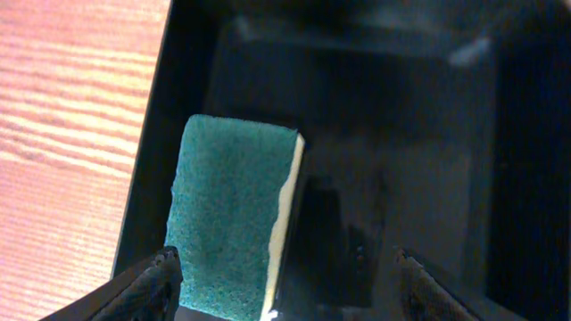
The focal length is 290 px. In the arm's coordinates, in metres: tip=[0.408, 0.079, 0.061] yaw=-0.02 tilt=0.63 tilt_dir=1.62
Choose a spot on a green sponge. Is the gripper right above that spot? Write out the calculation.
Green sponge: pixel (234, 214)
Going straight down, the gripper lands at: (291, 242)
Offset right in the picture ≈ -0.023 m
Offset up in the picture ≈ 0.016 m
Picture right, in the arm's axes = (cos(yaw), sin(yaw)) = (cos(-0.02), sin(-0.02)) = (1.000, -0.020)
Picture up, in the arm's axes = (-sin(yaw), cos(yaw)) = (0.020, 1.000)
Move = offset right × picture right + offset up × picture up = -0.023 × (1.000, -0.020) + 0.016 × (0.020, 1.000) = (-0.023, 0.016) m
Target = tip + move = (0.408, 0.079) + (-0.023, 0.016) = (0.385, 0.095) m
Distance to move = √((-0.023)² + 0.016²) = 0.028 m
Lined up (within 0.02 m)? 0.028 ≥ 0.02, so no
